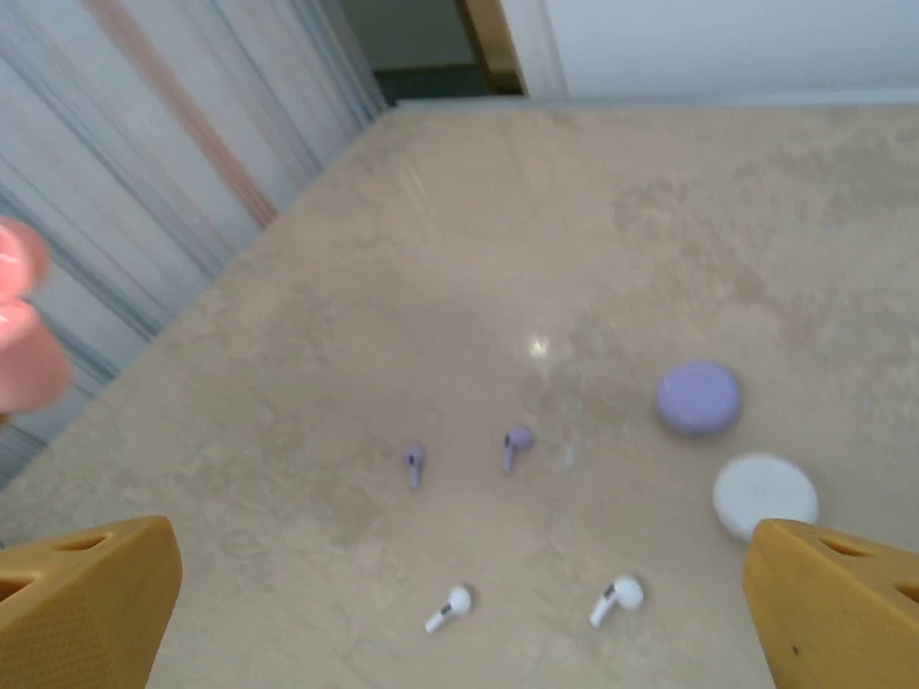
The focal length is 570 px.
Which side of the shut white case near (764, 495) do I nudge, left or right, so it ends up farther from the middle of the image? Left.
In a 1x2 grid whose cells are indexed by increasing x, which cell contains the shut purple case near (700, 398), column 0 or column 1? Column 1.
